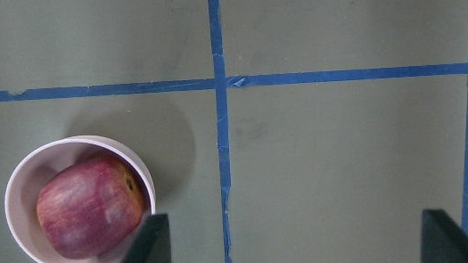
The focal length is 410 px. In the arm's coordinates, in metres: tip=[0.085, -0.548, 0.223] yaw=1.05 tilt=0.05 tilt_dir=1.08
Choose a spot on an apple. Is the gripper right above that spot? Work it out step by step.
Apple: at (91, 205)
Where the gripper would land: (265, 111)
Error right in the picture ≈ -0.138 m
Error up in the picture ≈ -0.055 m
Picture right, in the arm's axes = (cos(yaw), sin(yaw)) = (cos(1.05), sin(1.05)) = (0.498, 0.867)
Picture up, in the arm's axes = (-sin(yaw), cos(yaw)) = (-0.867, 0.498)
Move = error right · picture right + error up · picture up = -0.138 · (0.498, 0.867) + (-0.055) · (-0.867, 0.498) = (-0.021, -0.147) m
New position = tip + move = (0.085, -0.548) + (-0.021, -0.147) = (0.064, -0.695) m
Length of the move = √((-0.021)² + (-0.147)²) = 0.148 m
Lined up (within 0.02 m)? 0.148 ≥ 0.02, so no
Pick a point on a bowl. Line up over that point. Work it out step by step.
Bowl: at (53, 156)
Where the gripper would land: (265, 111)
Error right in the picture ≈ -0.185 m
Error up in the picture ≈ -0.029 m
Picture right, in the arm's axes = (cos(yaw), sin(yaw)) = (cos(1.05), sin(1.05)) = (0.498, 0.867)
Picture up, in the arm's axes = (-sin(yaw), cos(yaw)) = (-0.867, 0.498)
Move = error right · picture right + error up · picture up = -0.185 · (0.498, 0.867) + (-0.029) · (-0.867, 0.498) = (-0.067, -0.175) m
New position = tip + move = (0.085, -0.548) + (-0.067, -0.175) = (0.018, -0.723) m
Length of the move = √((-0.067)² + (-0.175)²) = 0.187 m
Lined up before the move (within 0.02 m)? 0.187 ≥ 0.02, so no
